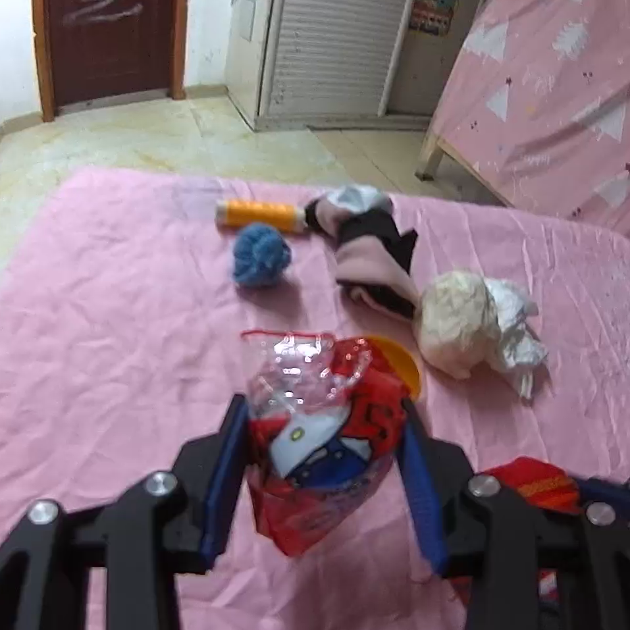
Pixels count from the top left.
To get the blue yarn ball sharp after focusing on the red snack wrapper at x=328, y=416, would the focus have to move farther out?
yes
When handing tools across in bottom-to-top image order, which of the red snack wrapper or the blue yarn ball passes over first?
the red snack wrapper
